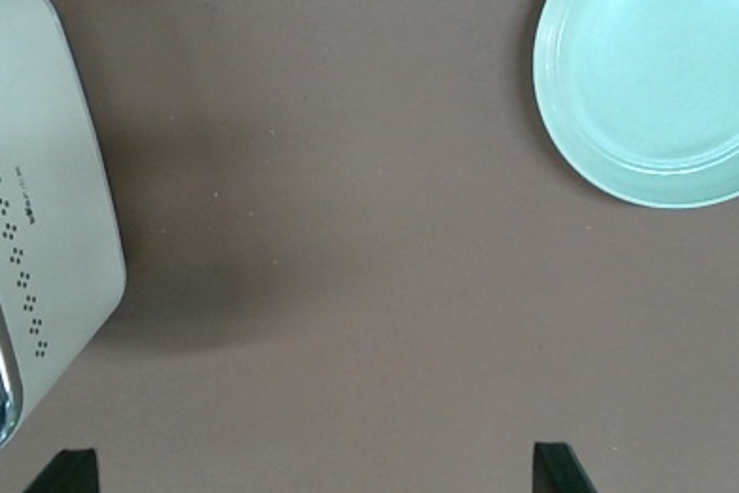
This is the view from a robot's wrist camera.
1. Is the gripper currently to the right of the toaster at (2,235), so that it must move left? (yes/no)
Yes
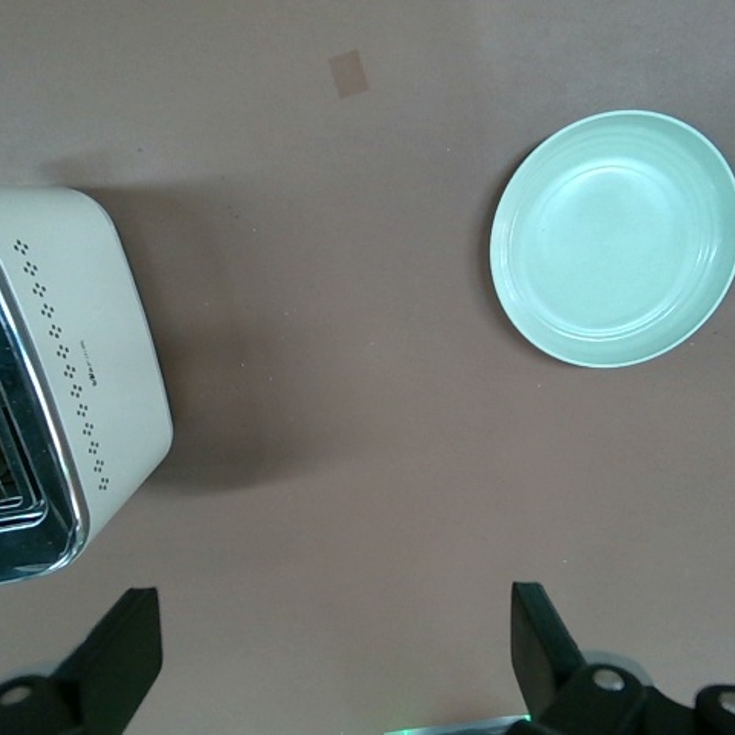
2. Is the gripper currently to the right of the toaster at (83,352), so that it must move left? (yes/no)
Yes
